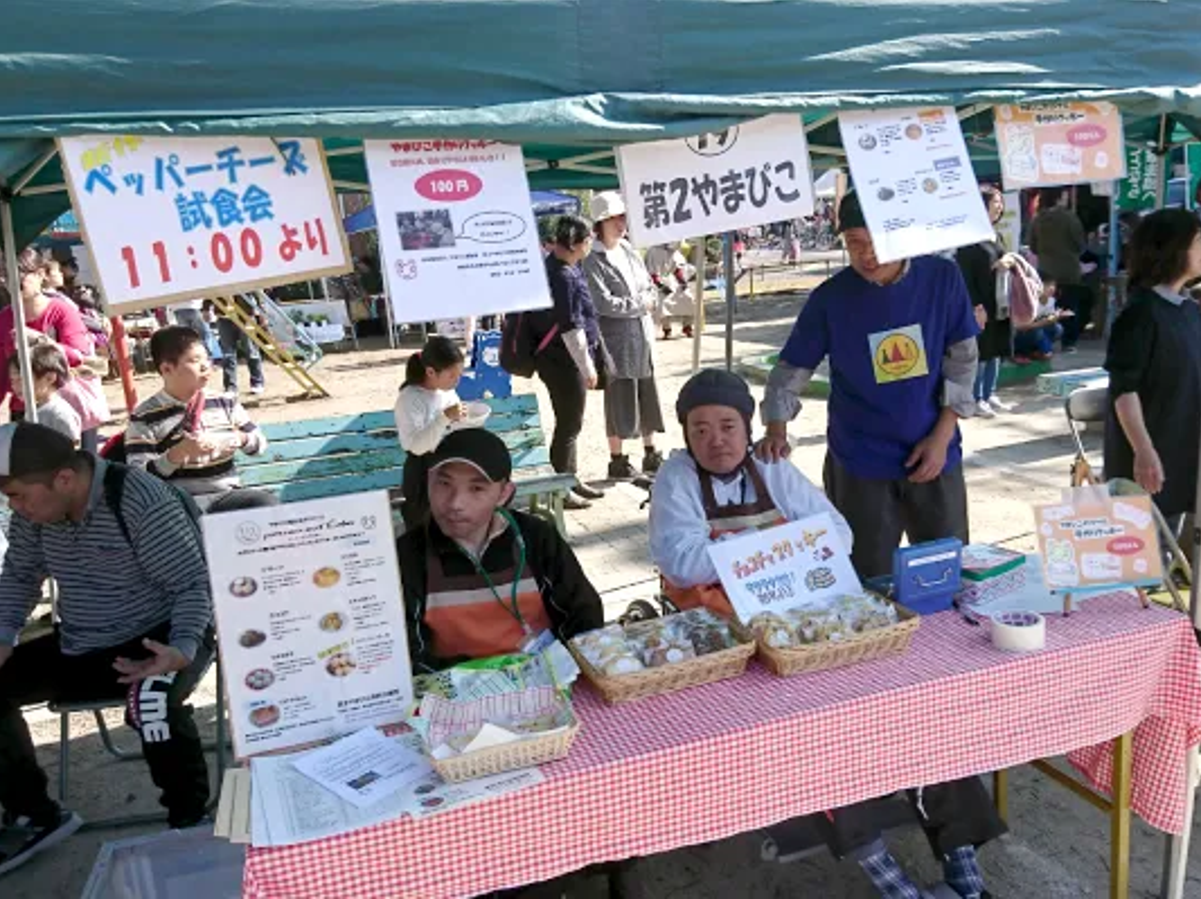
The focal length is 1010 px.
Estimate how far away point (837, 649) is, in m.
2.354
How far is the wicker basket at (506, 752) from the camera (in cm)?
200.4
